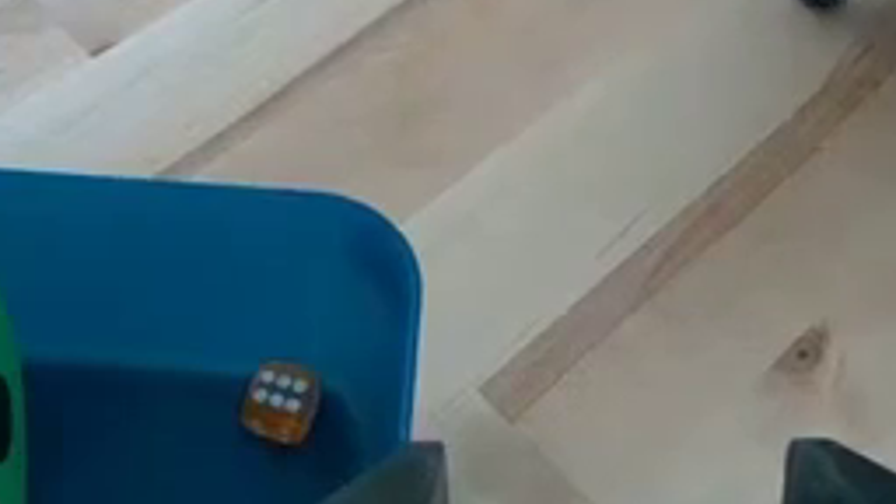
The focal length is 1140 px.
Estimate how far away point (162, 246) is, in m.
0.217
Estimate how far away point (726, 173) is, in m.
0.302
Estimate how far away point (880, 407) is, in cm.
27.8
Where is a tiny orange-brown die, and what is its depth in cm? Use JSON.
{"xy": [281, 400], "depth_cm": 24.4}
